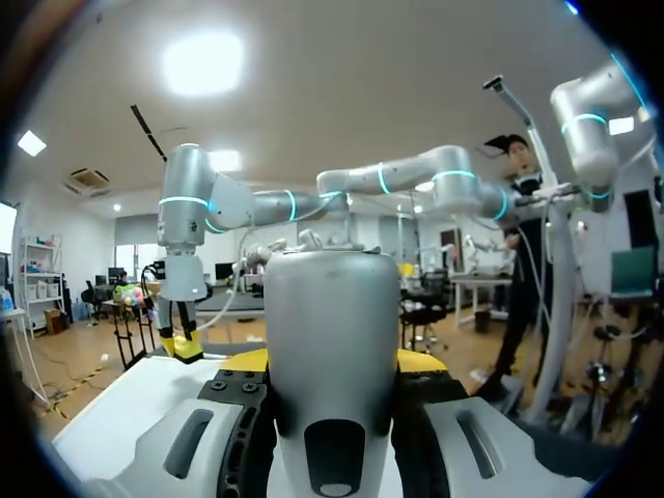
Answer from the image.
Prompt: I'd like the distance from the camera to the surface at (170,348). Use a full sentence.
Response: In camera coordinates, the surface at (170,348) has a depth of 30.1 centimeters.

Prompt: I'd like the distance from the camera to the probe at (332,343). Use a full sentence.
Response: In camera coordinates, the probe at (332,343) has a depth of 6.6 centimeters.

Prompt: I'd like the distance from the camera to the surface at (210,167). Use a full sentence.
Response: In camera coordinates, the surface at (210,167) has a depth of 33.7 centimeters.

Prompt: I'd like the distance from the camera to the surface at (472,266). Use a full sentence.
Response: In camera coordinates, the surface at (472,266) has a depth of 314.4 centimeters.

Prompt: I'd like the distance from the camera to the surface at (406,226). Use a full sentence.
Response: In camera coordinates, the surface at (406,226) has a depth of 492.4 centimeters.

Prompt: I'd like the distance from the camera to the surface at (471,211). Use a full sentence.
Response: In camera coordinates, the surface at (471,211) has a depth of 50.5 centimeters.

